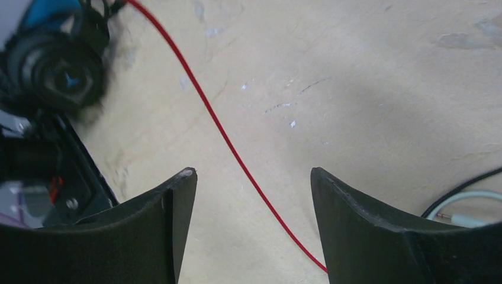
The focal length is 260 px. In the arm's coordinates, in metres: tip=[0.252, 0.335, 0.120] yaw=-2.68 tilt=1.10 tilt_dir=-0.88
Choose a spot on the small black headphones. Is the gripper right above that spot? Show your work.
Small black headphones: pixel (51, 64)
Where the gripper would land: (300, 178)
Gap right in the picture ≈ -0.281 m
Gap up in the picture ≈ 0.136 m
Picture right, in the arm's axes = (cos(yaw), sin(yaw)) = (cos(-2.68), sin(-2.68)) = (-0.895, -0.445)
Picture up, in the arm's axes = (-sin(yaw), cos(yaw)) = (0.445, -0.895)
Move = gap right × picture right + gap up × picture up = -0.281 × (-0.895, -0.445) + 0.136 × (0.445, -0.895) = (0.312, 0.003) m
New position = tip + move = (0.252, 0.335) + (0.312, 0.003) = (0.564, 0.338) m
Length of the move = √(0.312² + 0.003²) = 0.312 m
Lined up (within 0.02 m)? 0.312 ≥ 0.02, so no
